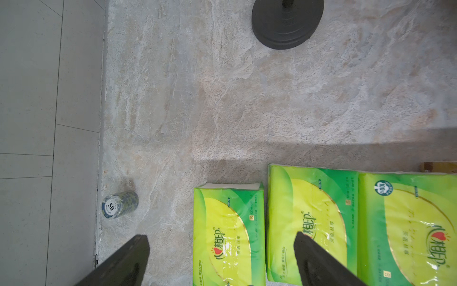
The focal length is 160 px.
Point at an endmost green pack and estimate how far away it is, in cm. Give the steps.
Pixel: (229, 221)
Edge pixels: (193, 234), (264, 234)
Size in pixels = 264 - 193 = 71 px
Physical size ≈ 9.1 cm
Depth = focal length · physical size / size in pixels = 160 · 9.1 / 71 = 20.5 cm
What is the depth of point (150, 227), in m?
0.29
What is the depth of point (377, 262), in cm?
16.8
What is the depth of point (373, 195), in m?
0.17
